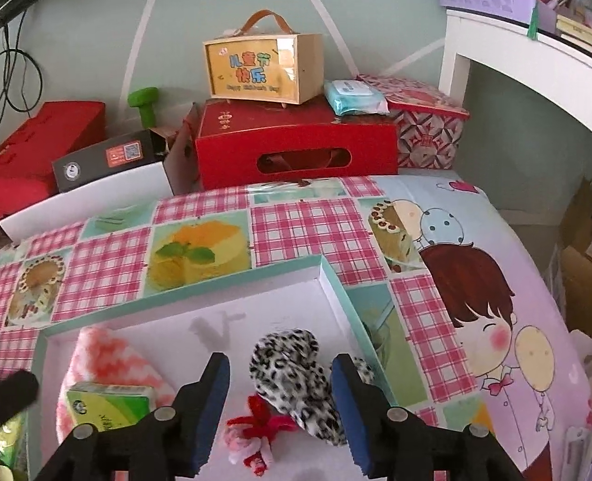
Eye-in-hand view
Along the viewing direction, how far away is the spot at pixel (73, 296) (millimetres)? It's roughly 249 millimetres from the lens.
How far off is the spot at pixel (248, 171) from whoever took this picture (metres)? 0.435 metres.
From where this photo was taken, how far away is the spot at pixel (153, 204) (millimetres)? Depth: 348 millimetres.
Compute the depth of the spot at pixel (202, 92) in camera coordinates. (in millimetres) About 578 millimetres from the camera.
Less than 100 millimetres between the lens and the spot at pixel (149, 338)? no
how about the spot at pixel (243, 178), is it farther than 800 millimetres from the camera no
